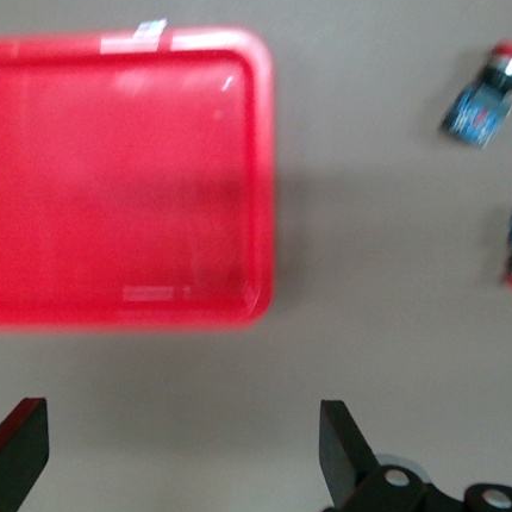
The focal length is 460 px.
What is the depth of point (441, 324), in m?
0.458
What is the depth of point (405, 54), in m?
0.393
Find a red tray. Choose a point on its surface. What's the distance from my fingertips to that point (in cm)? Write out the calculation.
Where the fingertips would meet: at (185, 409), depth ~ 16.4 cm
Red tray: at (87, 173), depth ~ 42.9 cm
Forward = object depth - fingertip depth = 42.9 - 16.4 = 26.5 cm
Right of the fingertips ~ -10.8 cm
Down from the fingertips ~ -12.0 cm
Total distance = sqrt(forward**2 + right**2 + down**2) = sqrt(26.5**2 + (-10.8)**2 + (-12.0)**2) = 31.0 cm
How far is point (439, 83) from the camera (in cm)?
39.9
